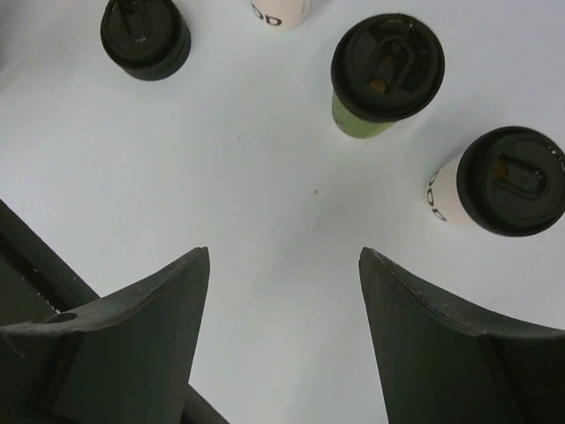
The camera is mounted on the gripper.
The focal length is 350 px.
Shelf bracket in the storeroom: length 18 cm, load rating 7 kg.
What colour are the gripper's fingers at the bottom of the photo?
Black or dark grey
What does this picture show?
It shows a robot gripper's view down onto a pale tabletop with several lidded cups standing on it.
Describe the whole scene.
A camera looks down on a pale, slightly marked table with a few cups spread along the top and right side, most of them with dark lids. Two dark gripper fingers reach in from the bottom, and a dark area lies beyond the table's edge at the lower left.
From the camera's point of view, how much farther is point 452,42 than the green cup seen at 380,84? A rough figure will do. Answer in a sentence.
The offset in depth of point 452,42 relative to the green cup seen at 380,84 is 12 centimeters.
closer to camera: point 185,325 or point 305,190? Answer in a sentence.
Between point 185,325 and point 305,190, the one closer to the camera is point 185,325.
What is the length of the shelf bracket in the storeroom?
The shelf bracket is 18 cm long.
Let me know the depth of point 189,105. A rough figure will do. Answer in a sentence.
The distance between the lens and point 189,105 is 39 centimeters.
